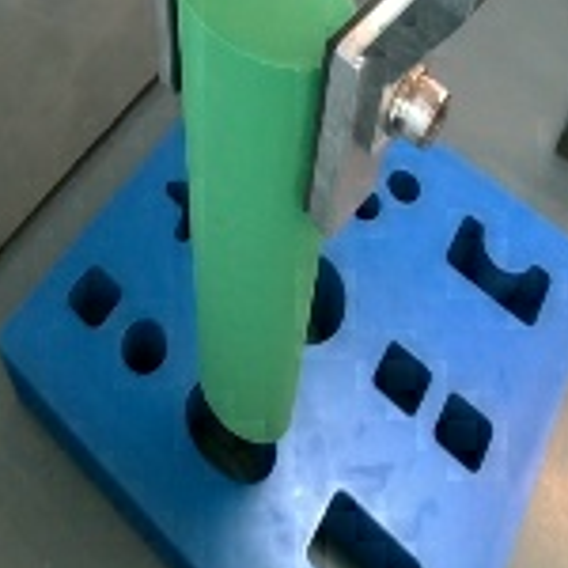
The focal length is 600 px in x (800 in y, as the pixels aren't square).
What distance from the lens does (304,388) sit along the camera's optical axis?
285 millimetres

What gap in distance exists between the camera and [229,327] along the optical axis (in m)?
0.19

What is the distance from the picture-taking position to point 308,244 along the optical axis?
0.17 m

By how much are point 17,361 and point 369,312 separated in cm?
17.2

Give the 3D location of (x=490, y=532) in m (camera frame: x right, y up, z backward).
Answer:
(0.089, -0.080, -0.270)

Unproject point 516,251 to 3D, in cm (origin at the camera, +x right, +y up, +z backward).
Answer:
(12.6, 1.4, -33.6)

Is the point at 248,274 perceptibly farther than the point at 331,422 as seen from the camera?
No

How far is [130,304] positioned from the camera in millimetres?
289

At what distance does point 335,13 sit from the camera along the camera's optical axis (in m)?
0.13

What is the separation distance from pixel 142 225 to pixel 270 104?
19.7cm

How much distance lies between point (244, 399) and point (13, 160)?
214 mm

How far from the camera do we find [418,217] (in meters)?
0.34

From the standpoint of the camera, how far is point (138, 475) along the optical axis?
257 mm

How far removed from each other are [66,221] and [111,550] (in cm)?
15.6

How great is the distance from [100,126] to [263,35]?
0.952ft

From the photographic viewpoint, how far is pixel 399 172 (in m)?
0.35

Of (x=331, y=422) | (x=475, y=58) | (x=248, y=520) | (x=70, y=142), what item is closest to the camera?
(x=248, y=520)

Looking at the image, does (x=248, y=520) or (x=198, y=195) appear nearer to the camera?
(x=198, y=195)

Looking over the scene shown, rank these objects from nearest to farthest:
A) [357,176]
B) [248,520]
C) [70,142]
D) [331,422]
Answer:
[357,176], [248,520], [331,422], [70,142]

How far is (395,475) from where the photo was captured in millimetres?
274

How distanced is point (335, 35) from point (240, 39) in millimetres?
20

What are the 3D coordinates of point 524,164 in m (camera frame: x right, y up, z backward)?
(0.169, 0.064, -0.434)

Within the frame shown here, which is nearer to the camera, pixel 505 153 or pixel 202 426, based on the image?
pixel 202 426
